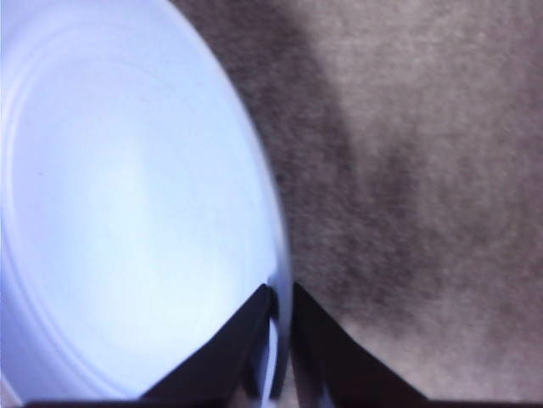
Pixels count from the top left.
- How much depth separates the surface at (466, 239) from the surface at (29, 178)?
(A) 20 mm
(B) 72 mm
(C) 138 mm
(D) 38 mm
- B
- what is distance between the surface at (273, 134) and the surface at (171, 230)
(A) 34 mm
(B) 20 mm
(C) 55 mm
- C
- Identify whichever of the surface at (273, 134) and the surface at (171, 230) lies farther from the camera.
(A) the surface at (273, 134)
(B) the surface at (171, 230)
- B
